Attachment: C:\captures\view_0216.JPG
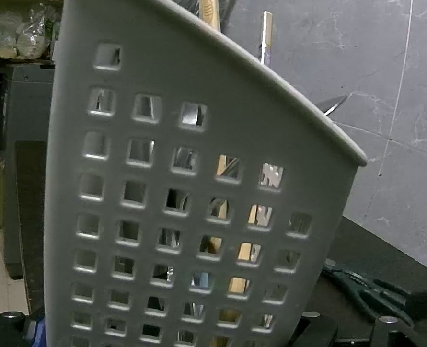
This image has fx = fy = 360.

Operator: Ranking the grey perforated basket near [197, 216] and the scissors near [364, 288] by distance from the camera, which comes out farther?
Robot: Farther: the scissors
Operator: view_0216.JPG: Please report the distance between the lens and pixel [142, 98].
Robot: Around 8.4 centimetres.
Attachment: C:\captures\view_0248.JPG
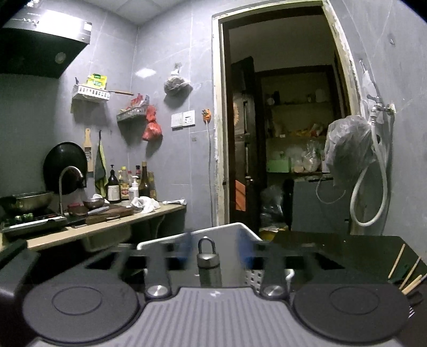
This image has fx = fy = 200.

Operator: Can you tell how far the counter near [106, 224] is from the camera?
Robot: Depth: 76.1 centimetres.
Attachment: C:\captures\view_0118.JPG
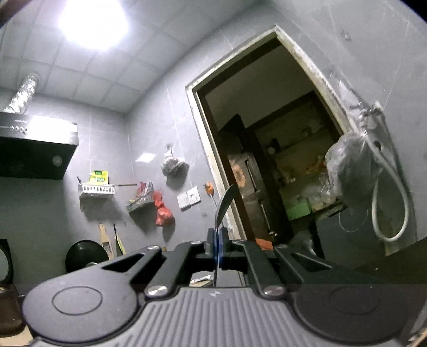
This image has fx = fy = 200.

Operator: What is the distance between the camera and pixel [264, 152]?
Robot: It's 230.8 centimetres away.
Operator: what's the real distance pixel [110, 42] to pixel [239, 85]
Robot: That's roughly 120.1 centimetres.
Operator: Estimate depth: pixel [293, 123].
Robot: The camera is 211.2 centimetres from pixel [293, 123].
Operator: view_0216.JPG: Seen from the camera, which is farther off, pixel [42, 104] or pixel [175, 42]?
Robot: It would be pixel [42, 104].
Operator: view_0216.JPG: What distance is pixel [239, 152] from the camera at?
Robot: Somewhere near 8.8 centimetres.
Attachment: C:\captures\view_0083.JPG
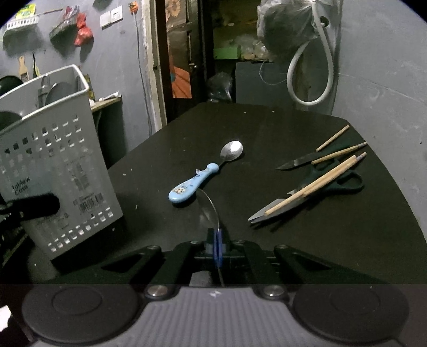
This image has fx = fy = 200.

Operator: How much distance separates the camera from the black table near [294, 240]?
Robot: I'd say 17.6 centimetres.
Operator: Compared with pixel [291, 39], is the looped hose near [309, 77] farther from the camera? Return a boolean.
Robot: True
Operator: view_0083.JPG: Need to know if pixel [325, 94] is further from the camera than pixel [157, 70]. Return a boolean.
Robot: False
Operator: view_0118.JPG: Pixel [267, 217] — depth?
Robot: I'd say 171.3 centimetres.
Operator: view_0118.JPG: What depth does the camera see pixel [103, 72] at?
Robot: Maybe 119.3 centimetres.
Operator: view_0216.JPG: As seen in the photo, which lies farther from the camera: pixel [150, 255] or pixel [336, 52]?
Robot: I think pixel [336, 52].
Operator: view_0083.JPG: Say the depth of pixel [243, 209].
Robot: Maybe 21.5 centimetres.
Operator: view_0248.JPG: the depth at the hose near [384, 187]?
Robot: I'd say 58.5 centimetres.
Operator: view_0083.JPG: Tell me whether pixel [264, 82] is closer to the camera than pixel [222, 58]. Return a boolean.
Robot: True
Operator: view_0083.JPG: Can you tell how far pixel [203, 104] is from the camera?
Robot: Approximately 61.7 centimetres.
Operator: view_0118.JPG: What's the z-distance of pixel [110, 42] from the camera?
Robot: Close to 96.7 centimetres.
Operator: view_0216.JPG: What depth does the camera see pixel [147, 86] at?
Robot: Pixel [147, 86] sits about 8.3 centimetres away.
